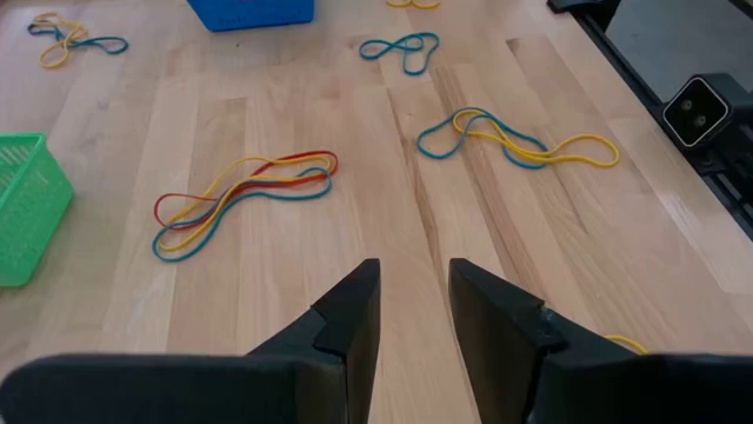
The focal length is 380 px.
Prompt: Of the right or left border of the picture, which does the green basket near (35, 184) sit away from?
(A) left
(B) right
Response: B

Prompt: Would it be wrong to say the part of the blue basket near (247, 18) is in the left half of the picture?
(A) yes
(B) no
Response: B

